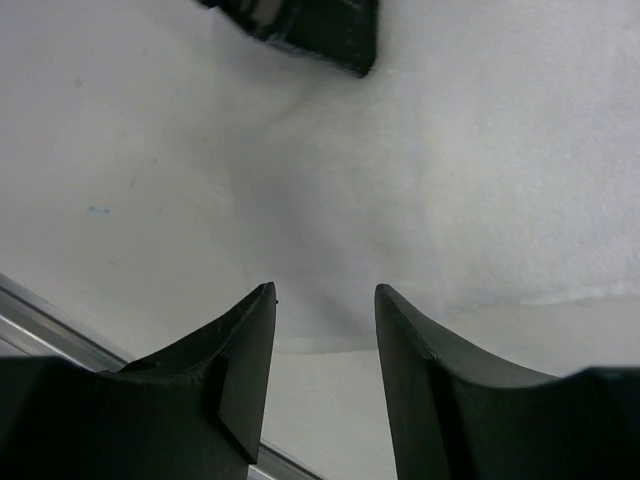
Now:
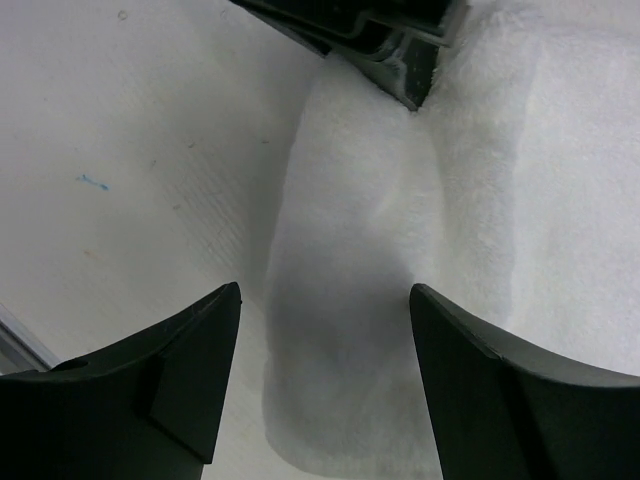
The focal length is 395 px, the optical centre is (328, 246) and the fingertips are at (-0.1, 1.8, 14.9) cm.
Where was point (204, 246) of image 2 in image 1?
[188, 232]
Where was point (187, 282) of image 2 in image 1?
[185, 264]
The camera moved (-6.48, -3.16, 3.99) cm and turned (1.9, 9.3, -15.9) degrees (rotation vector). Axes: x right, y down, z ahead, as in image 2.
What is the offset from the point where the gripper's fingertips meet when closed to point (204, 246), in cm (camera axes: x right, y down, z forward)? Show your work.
In image 1: (188, 232)
Lens distortion: small
Without the rotation = (188, 232) rotated by (-1.9, -9.3, 15.9) degrees = (120, 195)
Disparity in x = 120 - 204 = -84 px
Pixels from centre = 120 - 328 = -208 px
Depth = (focal length * move right - pixels from centre * move ahead) / disparity = (395 * (-6.48) - (-208) * 3.99) / (-84) = (-2559.6 - (-829.92)) / (-84) = -1729.68 / (-84) = 20.6 cm
Right of the camera = (x - centre x) * depth / focal length = (204 - 328) * 20.6 / 395 = -6.5 cm
Down from the camera = (y - centre y) * depth / focal length = (246 - 246) * 20.6 / 395 = 0.0 cm
Offset = (right, down, depth) - fingertips = (-6.5, 0.0, 20.6) - (-0.1, 1.8, 14.9) = (-6.4, -1.8, 5.7) cm
If I closed now, would that point be between the fingertips? no
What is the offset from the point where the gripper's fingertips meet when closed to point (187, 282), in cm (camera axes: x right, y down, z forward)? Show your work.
In image 1: (185, 264)
Lens distortion: small
Without the rotation = (185, 264) rotated by (-1.9, -9.3, 15.9) degrees = (107, 227)
Disparity in x = 107 - 187 = -80 px
Pixels from centre = 107 - 328 = -221 px
Depth = (focal length * move right - pixels from centre * move ahead) / disparity = (395 * (-6.48) - (-221) * 3.99) / (-80) = (-2559.6 - (-881.79)) / (-80) = -1677.81 / (-80) = 21.0 cm
Right of the camera = (x - centre x) * depth / focal length = (187 - 328) * 21.0 / 395 = -7.5 cm
Down from the camera = (y - centre y) * depth / focal length = (282 - 246) * 21.0 / 395 = 1.9 cm
Offset = (right, down, depth) - fingertips = (-7.5, 1.9, 21.0) - (-0.1, 1.8, 14.9) = (-7.4, 0.1, 6.1) cm
If I closed now, would that point be between the fingertips? no
